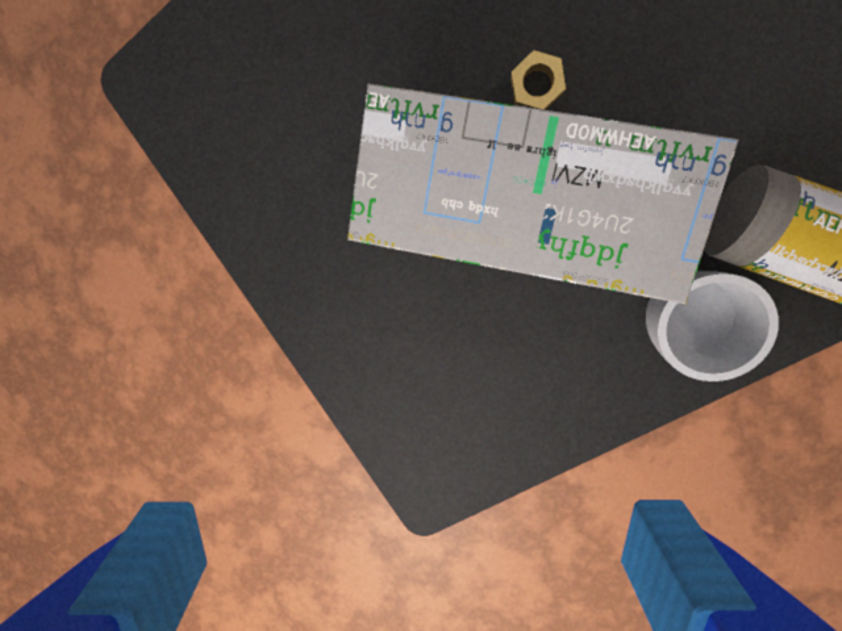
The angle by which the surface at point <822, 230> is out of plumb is 86°.
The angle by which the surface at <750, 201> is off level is 90°.
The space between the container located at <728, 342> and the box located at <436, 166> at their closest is 0.007 meters.
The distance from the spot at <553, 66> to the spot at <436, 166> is 0.095 meters.
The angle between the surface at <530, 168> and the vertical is 90°.
